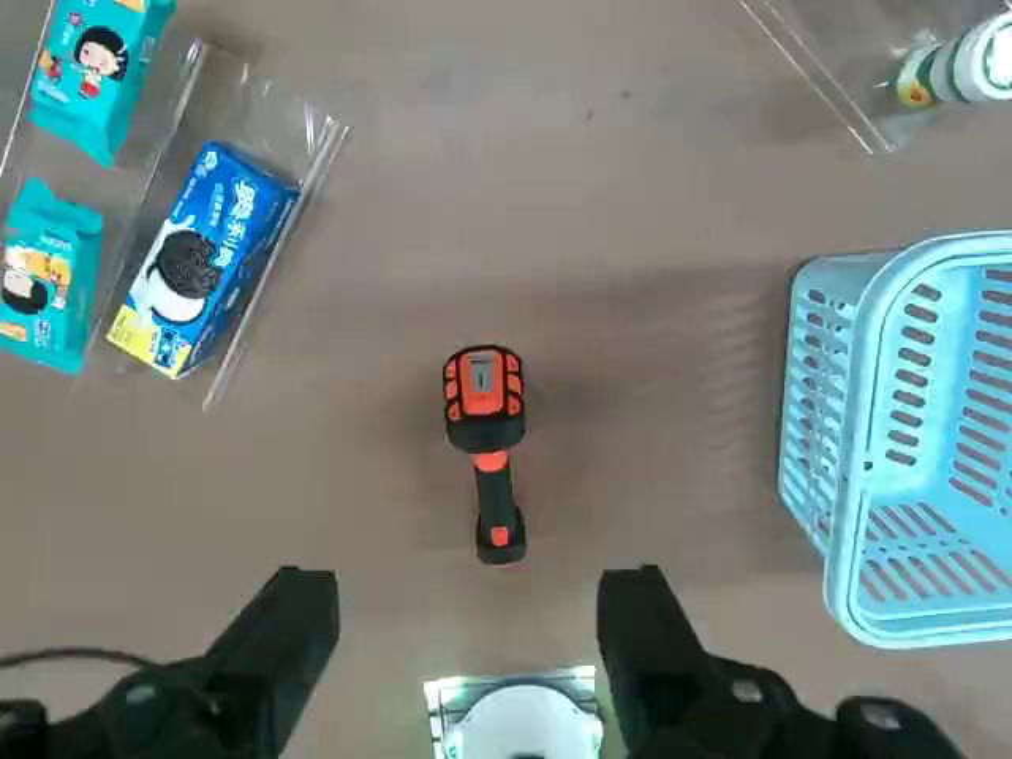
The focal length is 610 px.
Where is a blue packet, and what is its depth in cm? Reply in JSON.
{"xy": [198, 261], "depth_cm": 45.9}
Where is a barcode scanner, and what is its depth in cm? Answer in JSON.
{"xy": [484, 427], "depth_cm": 50.5}
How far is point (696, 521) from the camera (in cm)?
65.0
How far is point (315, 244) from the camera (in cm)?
54.0
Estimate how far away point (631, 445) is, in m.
0.618
